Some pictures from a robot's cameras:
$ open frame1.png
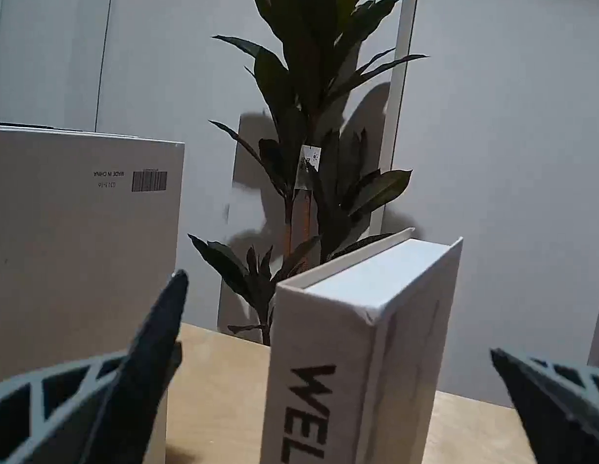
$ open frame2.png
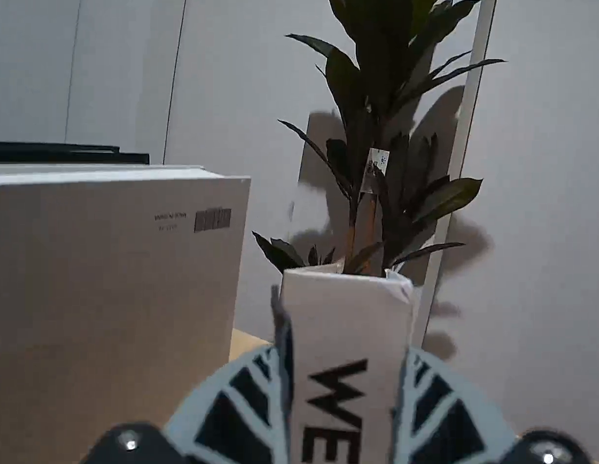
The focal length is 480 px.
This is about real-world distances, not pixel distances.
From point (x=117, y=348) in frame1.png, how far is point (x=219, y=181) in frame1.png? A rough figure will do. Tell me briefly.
Roughly 62in in a straight line.
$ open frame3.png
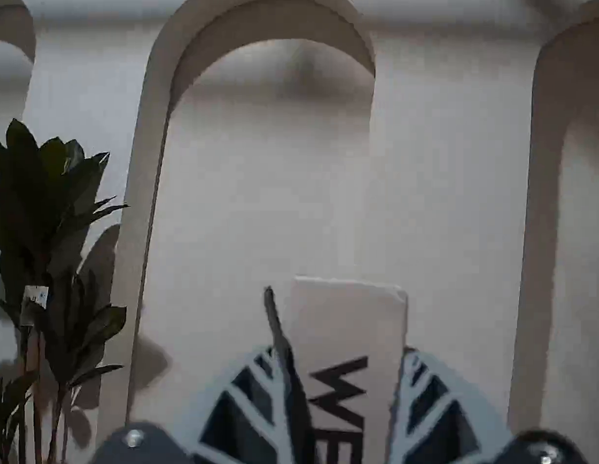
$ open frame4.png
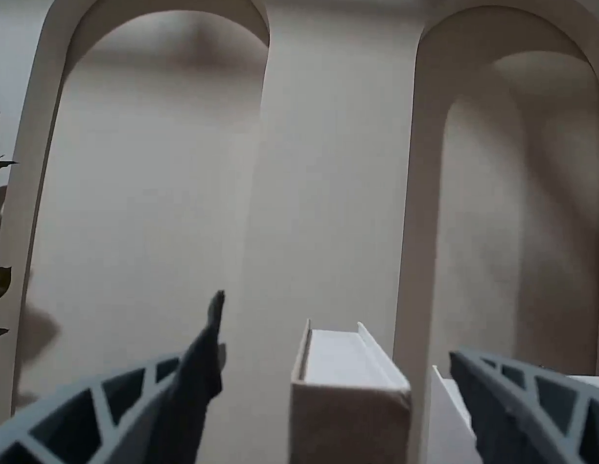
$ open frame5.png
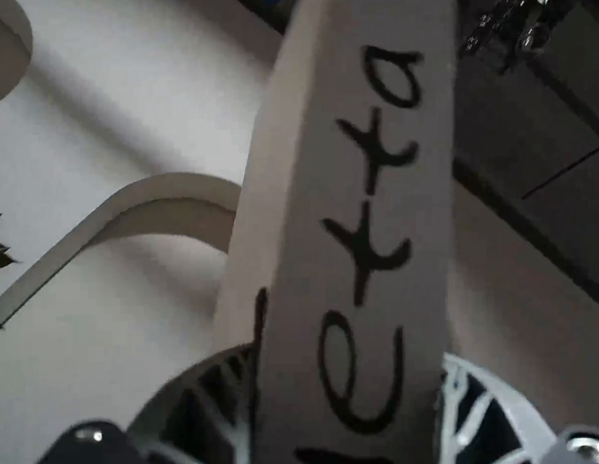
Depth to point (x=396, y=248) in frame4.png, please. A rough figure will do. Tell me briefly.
It's about 58in away.
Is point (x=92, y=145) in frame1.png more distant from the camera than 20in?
No
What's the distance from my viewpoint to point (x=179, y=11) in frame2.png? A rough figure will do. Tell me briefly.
Around 79in.
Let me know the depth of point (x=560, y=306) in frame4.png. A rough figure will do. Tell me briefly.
Roughly 64in.
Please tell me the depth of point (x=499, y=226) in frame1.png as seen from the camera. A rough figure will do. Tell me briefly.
Approximately 60in.
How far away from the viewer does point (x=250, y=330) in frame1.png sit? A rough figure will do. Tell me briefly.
That's 65in.
